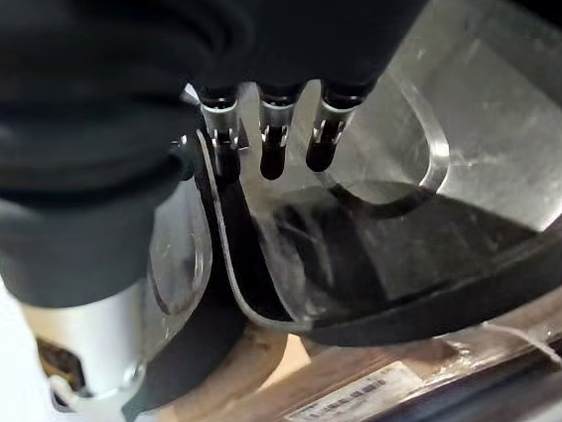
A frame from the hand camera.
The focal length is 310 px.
* **measured depth of point (53,266):** 57 mm
* **point (490,196) depth (from camera):** 141 mm
* **camera depth of point (415,97):** 183 mm
* **point (410,340) depth estimate:** 105 mm
* **measured distance point (53,266) to point (490,196):** 157 mm
* **sensor-to-point (89,356) distance:** 74 mm
